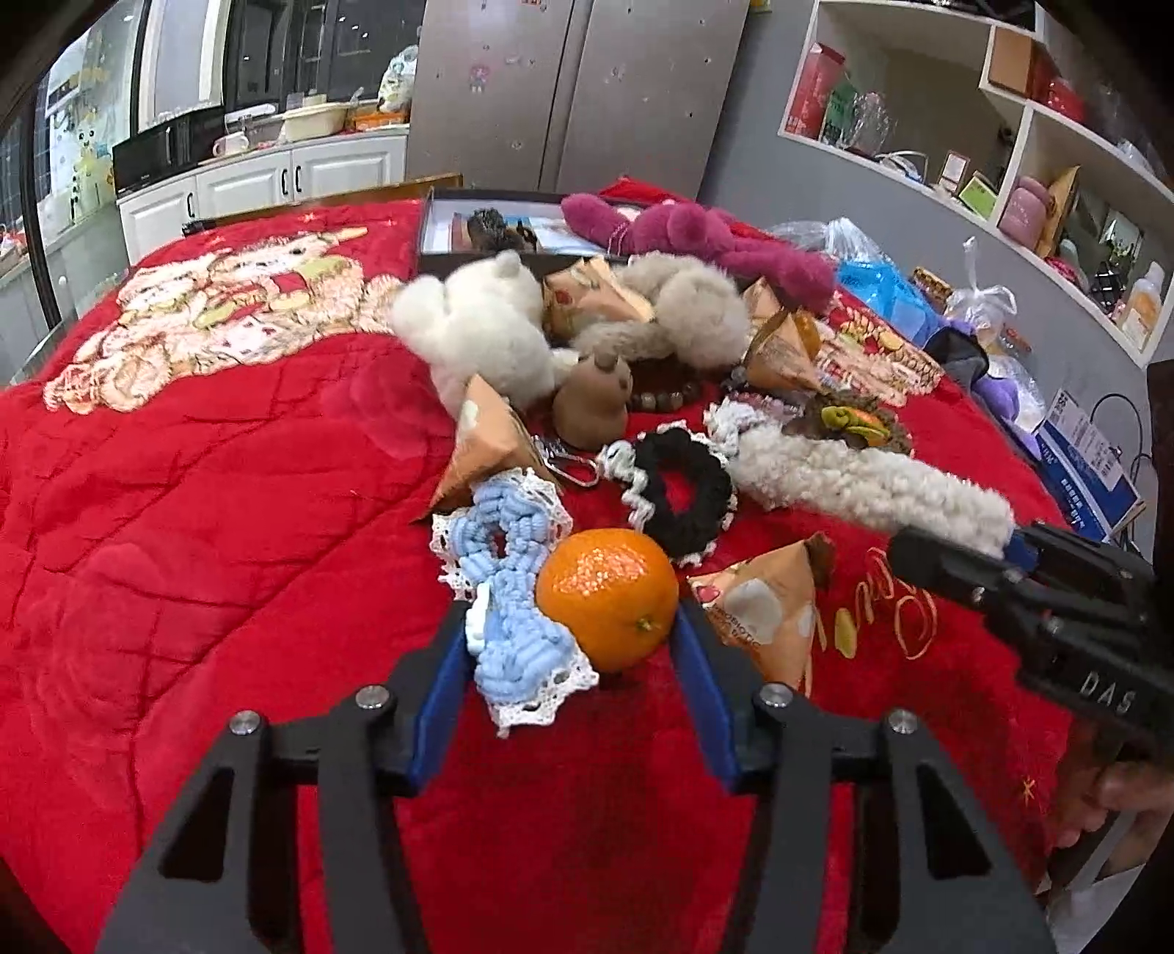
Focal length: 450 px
Operator: What's the orange mandarin at column 607, row 599's width, in inches?
Robot: 1.5
Operator: Depth-wise, which is further back, the orange mandarin at column 607, row 599 or the clip at column 866, row 485?
Robot: clip
Operator: From where the camera stands, is the dark tray at column 500, row 228 or the red blanket at column 221, row 514 closer?
Robot: red blanket
